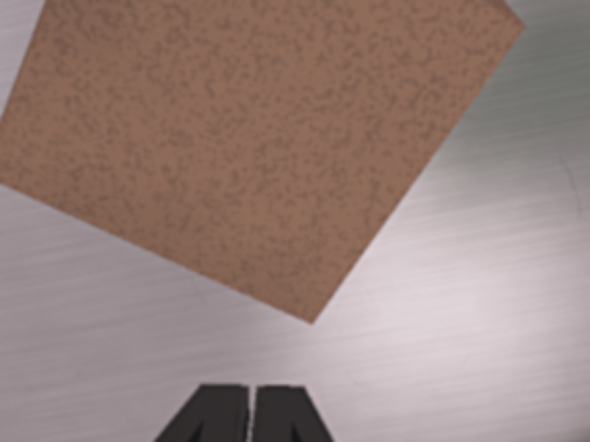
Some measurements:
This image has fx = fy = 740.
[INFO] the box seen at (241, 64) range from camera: 16 cm
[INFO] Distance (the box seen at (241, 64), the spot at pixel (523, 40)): 7 cm
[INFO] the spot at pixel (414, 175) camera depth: 17 cm
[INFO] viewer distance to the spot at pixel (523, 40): 18 cm
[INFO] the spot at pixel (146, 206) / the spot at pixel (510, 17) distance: 9 cm
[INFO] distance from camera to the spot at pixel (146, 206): 17 cm
